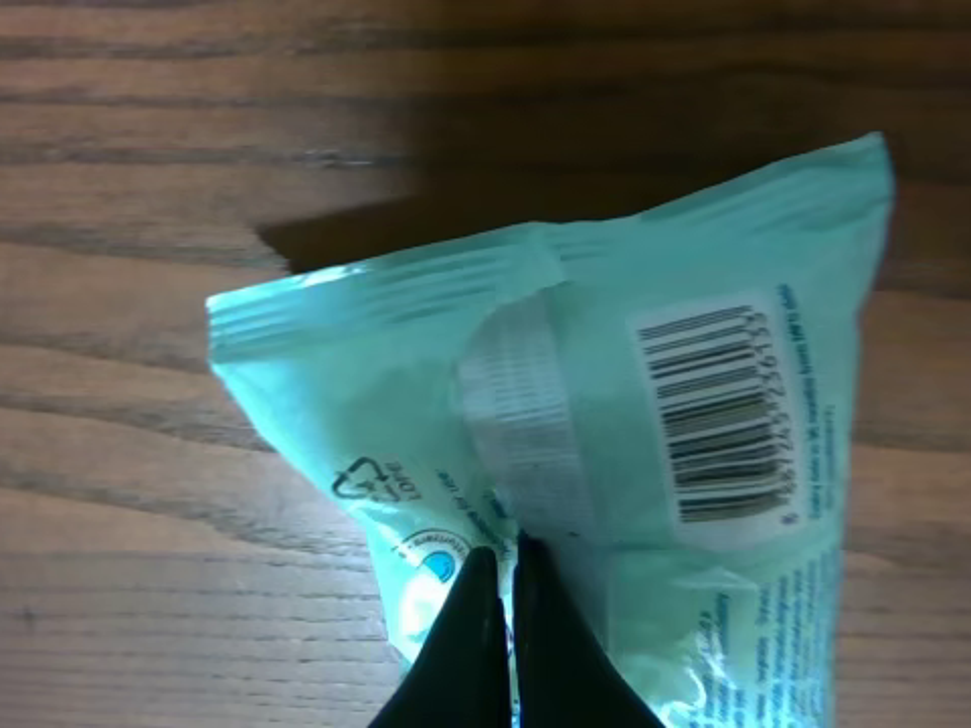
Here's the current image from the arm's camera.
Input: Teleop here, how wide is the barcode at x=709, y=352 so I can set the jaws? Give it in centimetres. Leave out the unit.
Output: 1.7
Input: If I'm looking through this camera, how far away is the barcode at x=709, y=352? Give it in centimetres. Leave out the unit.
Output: 8.6
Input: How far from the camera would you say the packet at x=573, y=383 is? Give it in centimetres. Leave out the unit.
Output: 8.9
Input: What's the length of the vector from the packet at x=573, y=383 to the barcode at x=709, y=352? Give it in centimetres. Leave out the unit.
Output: 1.8
